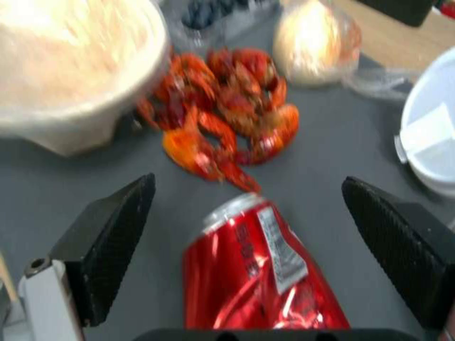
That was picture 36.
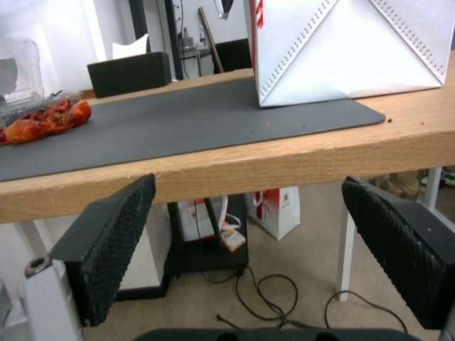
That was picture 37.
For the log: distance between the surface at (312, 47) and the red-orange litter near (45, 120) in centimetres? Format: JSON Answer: {"result_cm": 39.1}
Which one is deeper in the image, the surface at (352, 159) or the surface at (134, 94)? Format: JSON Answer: {"result": "surface at (134, 94)"}
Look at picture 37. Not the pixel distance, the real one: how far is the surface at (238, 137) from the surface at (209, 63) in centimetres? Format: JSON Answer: {"result_cm": 232.9}
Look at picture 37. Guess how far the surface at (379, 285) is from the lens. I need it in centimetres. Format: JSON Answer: {"result_cm": 102.3}
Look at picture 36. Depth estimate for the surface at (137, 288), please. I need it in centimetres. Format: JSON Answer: {"result_cm": 13.7}
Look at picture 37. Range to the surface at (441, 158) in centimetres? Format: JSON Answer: {"result_cm": 17.1}
